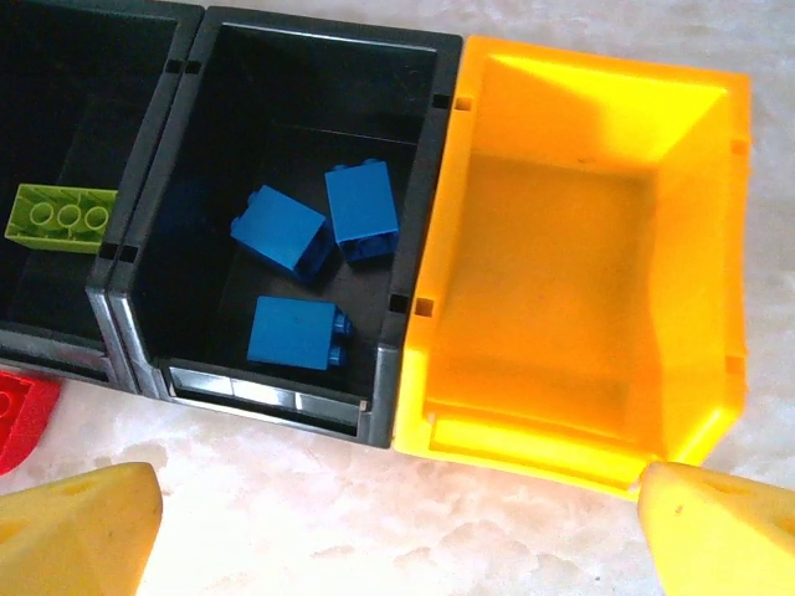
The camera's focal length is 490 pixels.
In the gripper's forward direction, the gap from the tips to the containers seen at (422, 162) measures 0.135 m.
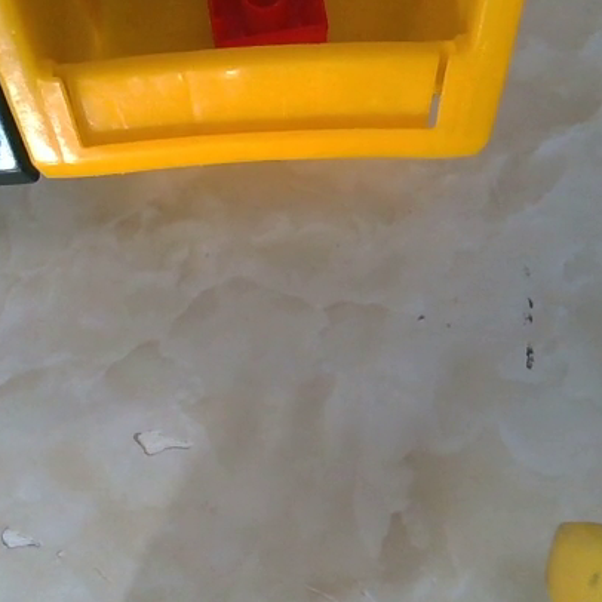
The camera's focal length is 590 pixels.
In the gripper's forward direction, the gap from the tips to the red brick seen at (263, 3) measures 0.120 m.
